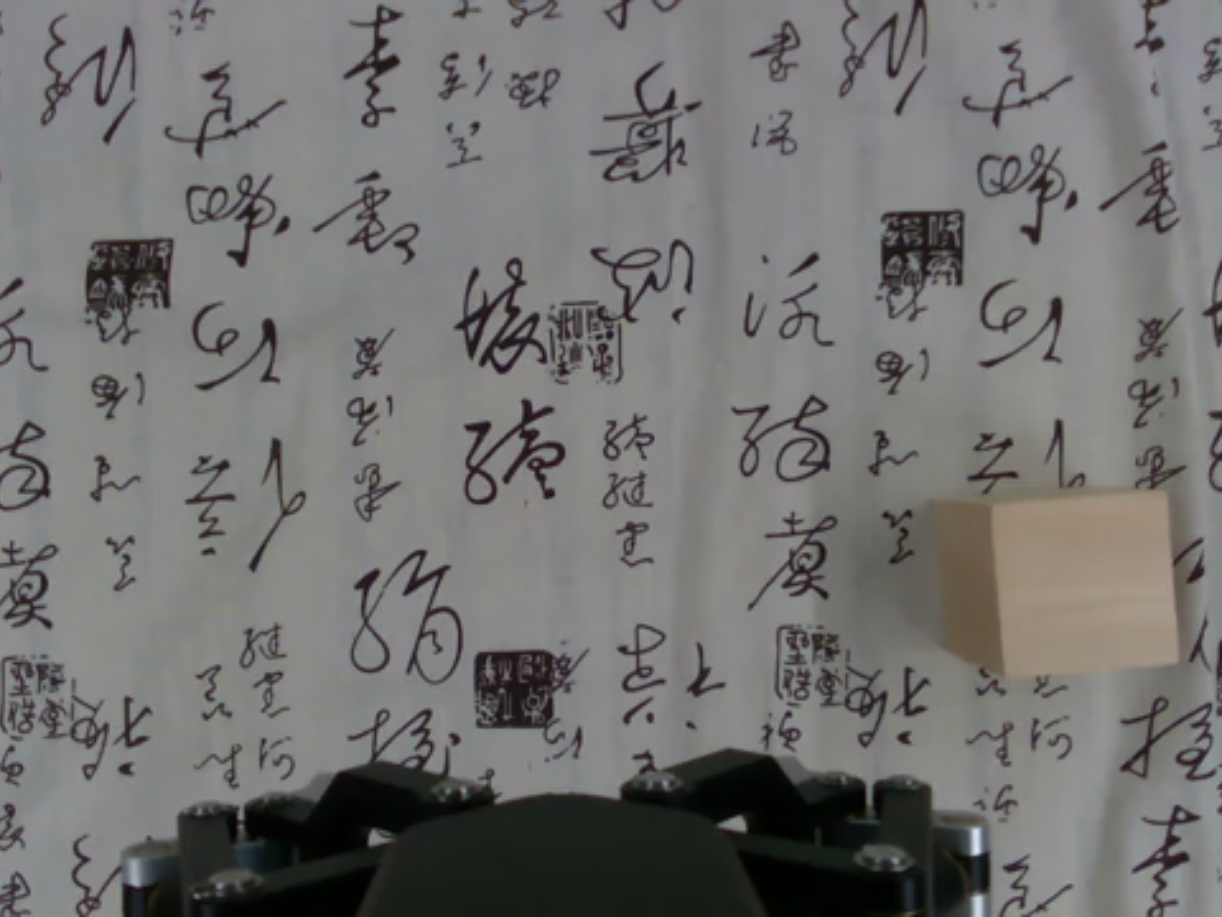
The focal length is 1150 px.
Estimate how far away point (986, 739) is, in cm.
44.3
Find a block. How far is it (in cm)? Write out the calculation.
Position in the image: (1055, 556)
Edge pixels: (1049, 489), (1064, 672)
Apparent size = √((1064 - 1049)² + (672 - 489)²) = 184 px
Real size ≈ 6.1 cm
Distance from the camera = focal length · real size / apparent size = 1150 · 6.1 / 184 = 38.1 cm
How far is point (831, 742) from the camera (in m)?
0.443
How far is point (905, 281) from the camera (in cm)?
44.0
